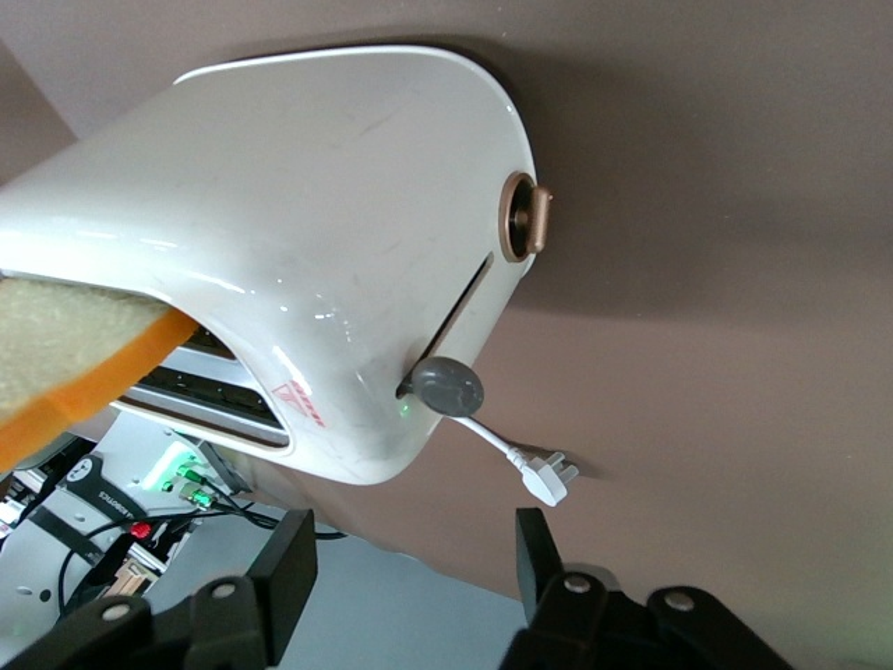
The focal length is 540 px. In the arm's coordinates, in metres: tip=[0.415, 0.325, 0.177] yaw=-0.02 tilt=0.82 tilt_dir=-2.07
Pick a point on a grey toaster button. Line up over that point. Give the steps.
Grey toaster button: at (444, 388)
Spot straight below the gripper: (593, 197)
Gap right in the image ≈ -0.010 m
Gap up in the image ≈ 0.014 m (as if seen from straight overhead; perspective puts the point's pixel below the landing spot)
Image right, in the arm's axes = (cos(yaw), sin(yaw)) = (cos(-0.02), sin(-0.02)) = (1.000, -0.020)
Image up, in the arm's axes = (-sin(yaw), cos(yaw)) = (0.020, 1.000)
Move = gap right × image right + gap up × image up = -0.010 × (1.000, -0.020) + 0.014 × (0.020, 1.000) = (-0.010, 0.014) m
Goal = tip + move = (0.415, 0.325) + (-0.010, 0.014) = (0.405, 0.339) m
Distance to move = √((-0.010)² + 0.014²) = 0.017 m
Lined up to begin with (within 0.02 m)? 0.017 < 0.02, so yes
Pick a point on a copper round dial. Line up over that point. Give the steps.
Copper round dial: at (525, 221)
Spot straight below the gripper: (593, 197)
Gap right in the image ≈ -0.020 m
Gap up in the image ≈ 0.009 m (as if seen from straight overhead; perspective puts the point's pixel below the landing spot)
Image right, in the arm's axes = (cos(yaw), sin(yaw)) = (cos(-0.02), sin(-0.02)) = (1.000, -0.020)
Image up, in the arm's axes = (-sin(yaw), cos(yaw)) = (0.020, 1.000)
Move = gap right × image right + gap up × image up = -0.020 × (1.000, -0.020) + 0.009 × (0.020, 1.000) = (-0.020, 0.009) m
Goal = tip + move = (0.415, 0.325) + (-0.020, 0.009) = (0.395, 0.334) m
Distance to move = √((-0.020)² + 0.009²) = 0.022 m
Lined up to begin with (within 0.02 m)? 0.022 ≥ 0.02, so no
